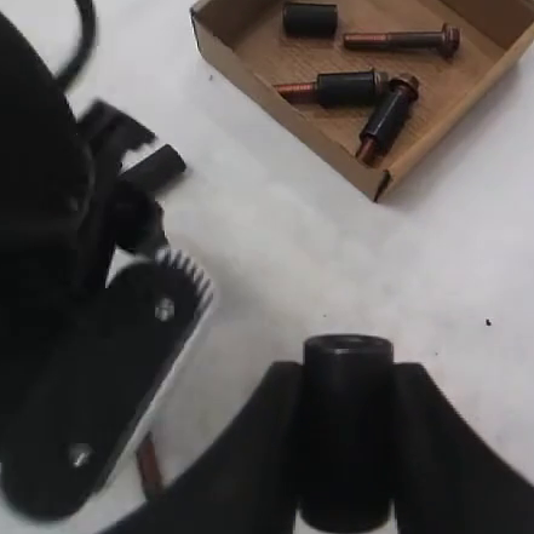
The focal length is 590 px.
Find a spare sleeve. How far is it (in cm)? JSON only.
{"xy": [309, 18], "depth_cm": 37.8}
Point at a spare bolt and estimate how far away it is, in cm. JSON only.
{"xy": [403, 38], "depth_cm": 38.3}
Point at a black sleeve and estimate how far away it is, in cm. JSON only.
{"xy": [346, 445], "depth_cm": 10.5}
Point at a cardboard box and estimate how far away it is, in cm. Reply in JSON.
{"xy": [458, 112], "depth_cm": 33.2}
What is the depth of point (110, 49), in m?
0.370
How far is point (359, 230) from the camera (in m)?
0.346
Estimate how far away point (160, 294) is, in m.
0.166
